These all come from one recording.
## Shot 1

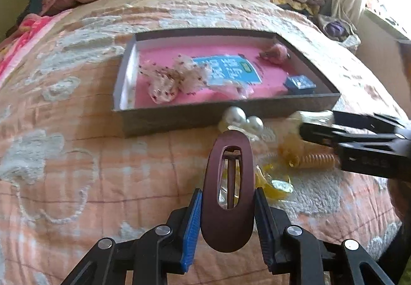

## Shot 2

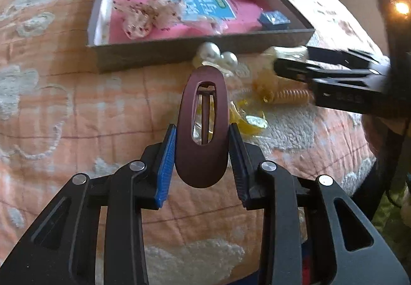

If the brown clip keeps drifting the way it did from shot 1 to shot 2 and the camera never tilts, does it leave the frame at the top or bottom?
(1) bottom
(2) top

(2)

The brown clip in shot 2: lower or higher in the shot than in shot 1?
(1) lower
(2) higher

(2)

